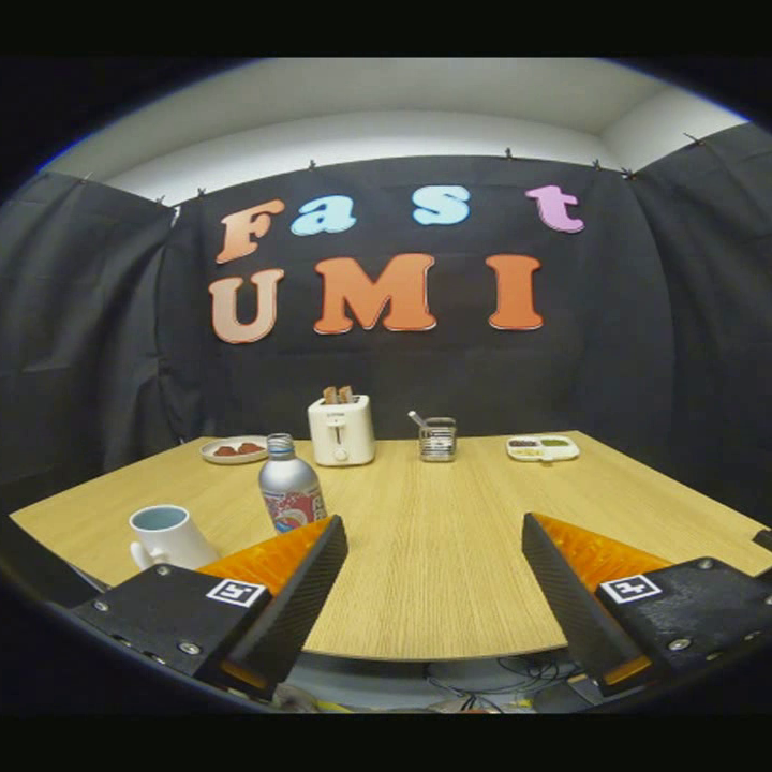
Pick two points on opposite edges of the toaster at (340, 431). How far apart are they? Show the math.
Physical size ≈ 14.0 cm
Edges: (310, 435), (373, 428)
Apparent size = √((373 − 310)² + (435 − 428)²) = 63 px
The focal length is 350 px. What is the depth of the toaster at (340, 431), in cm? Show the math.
Depth = focal length × physical size / apparent size = 350 × 14.0 / 63 = 77.8 cm
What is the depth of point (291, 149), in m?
0.94
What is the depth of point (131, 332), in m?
0.85
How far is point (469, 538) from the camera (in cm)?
45.0
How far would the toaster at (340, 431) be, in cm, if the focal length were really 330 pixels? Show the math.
Depth = focal length × physical size / apparent size = 330 × 14.0 / 63 = 73.3 cm
